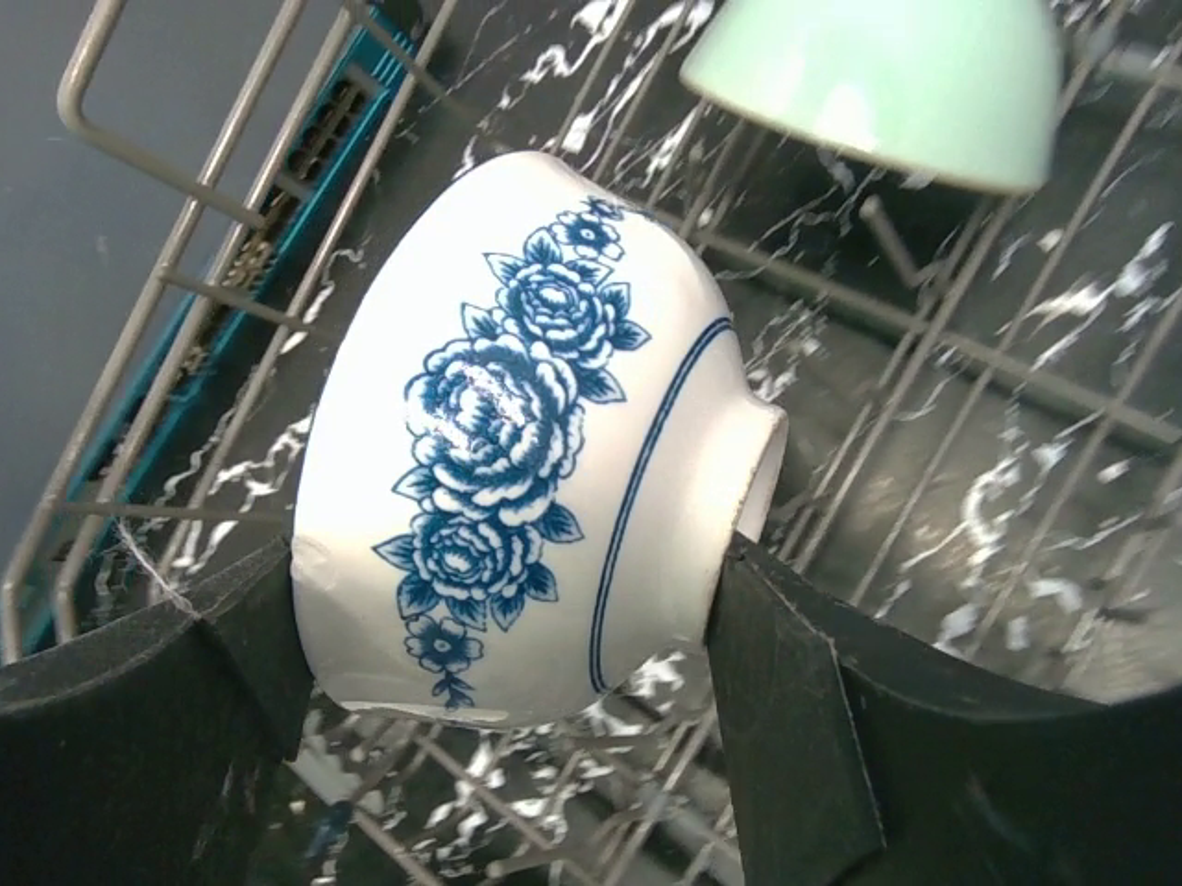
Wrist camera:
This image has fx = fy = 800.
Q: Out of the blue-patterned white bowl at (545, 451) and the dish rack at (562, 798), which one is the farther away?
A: The more distant is the dish rack.
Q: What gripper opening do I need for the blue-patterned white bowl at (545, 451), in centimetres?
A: Around 6.9 centimetres across.
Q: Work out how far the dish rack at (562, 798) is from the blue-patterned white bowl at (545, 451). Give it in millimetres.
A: Best guess: 280 millimetres.
